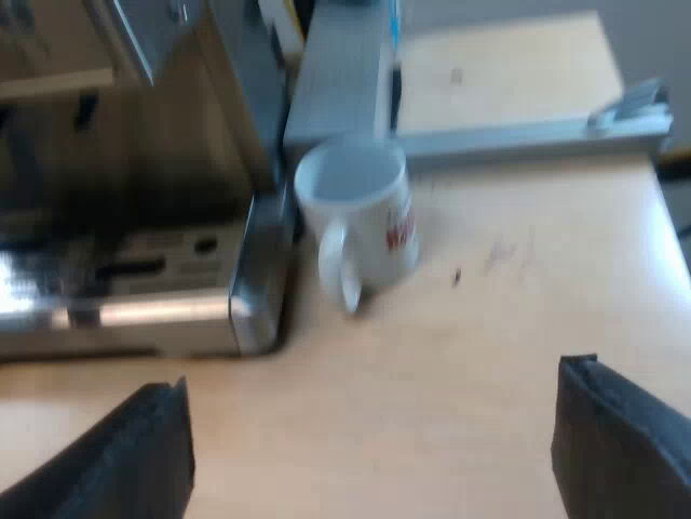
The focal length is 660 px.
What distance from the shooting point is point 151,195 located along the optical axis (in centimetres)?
54.4

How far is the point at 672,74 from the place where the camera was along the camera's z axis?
940 millimetres

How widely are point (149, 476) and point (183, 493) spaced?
17 millimetres

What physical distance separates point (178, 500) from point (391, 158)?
1.309ft

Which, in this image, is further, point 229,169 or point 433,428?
point 229,169

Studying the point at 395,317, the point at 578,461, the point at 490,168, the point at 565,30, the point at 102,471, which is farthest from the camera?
the point at 565,30

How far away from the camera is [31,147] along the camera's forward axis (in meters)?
0.520

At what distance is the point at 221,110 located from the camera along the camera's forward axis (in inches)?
18.98

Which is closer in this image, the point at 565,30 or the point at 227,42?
the point at 227,42

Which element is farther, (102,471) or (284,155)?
(284,155)

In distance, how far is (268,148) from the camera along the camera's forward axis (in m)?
0.513

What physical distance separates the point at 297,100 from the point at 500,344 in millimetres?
277

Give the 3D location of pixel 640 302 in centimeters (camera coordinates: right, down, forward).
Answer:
(19.7, 2.1, 45.8)

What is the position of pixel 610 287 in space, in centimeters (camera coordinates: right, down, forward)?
(18.2, 1.1, 47.2)

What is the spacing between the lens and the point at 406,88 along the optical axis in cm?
70.4

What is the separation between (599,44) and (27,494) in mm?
731

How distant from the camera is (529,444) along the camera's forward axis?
40.0 cm

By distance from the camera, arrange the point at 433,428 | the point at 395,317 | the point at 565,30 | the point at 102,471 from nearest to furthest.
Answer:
1. the point at 102,471
2. the point at 433,428
3. the point at 395,317
4. the point at 565,30

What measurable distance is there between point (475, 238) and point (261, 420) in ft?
0.725

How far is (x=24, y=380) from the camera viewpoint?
0.517 m

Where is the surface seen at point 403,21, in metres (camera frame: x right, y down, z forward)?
(0.058, -0.302, 0.802)

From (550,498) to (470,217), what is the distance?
24.5 centimetres

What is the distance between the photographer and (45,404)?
49.5cm
